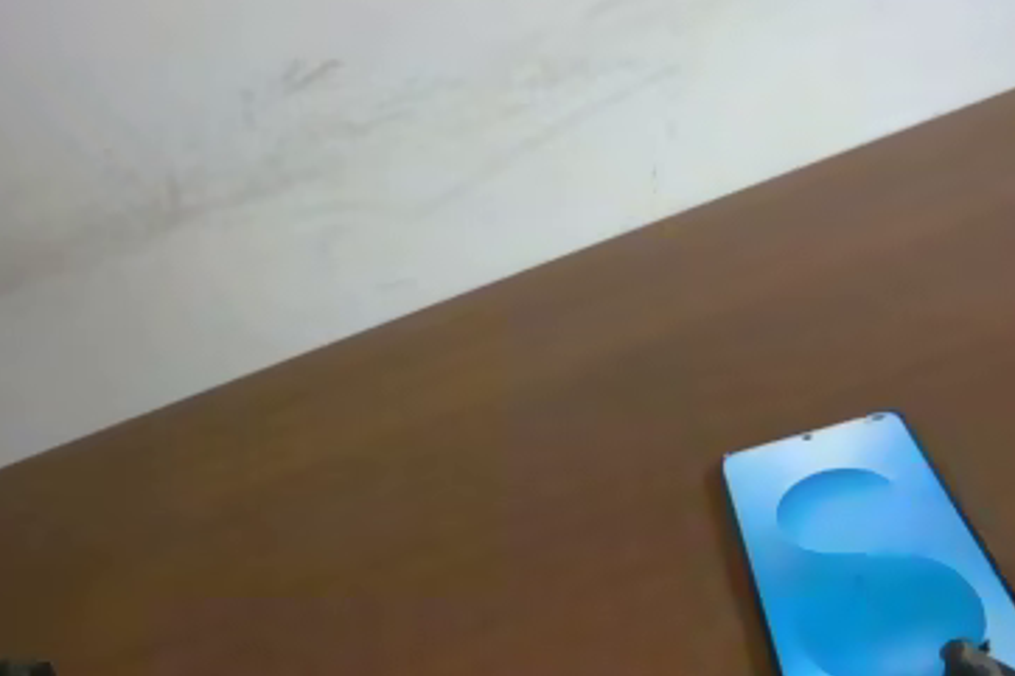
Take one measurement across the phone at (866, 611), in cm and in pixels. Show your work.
Actual size ≈ 7.4 cm
Edge pixels: (771, 638), (1000, 573)
Size in pixels = √((1000 - 771)² + (638 - 573)²) = 238 px
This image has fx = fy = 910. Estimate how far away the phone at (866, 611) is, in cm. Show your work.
Distance = focal length · actual size / size in pixels = 910 · 7.4 / 238 = 28.3 cm
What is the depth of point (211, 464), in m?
0.542
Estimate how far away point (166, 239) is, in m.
0.590
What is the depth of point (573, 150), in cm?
59.3
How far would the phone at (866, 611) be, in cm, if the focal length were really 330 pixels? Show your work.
Distance = focal length · actual size / size in pixels = 330 · 7.4 / 238 = 10.3 cm
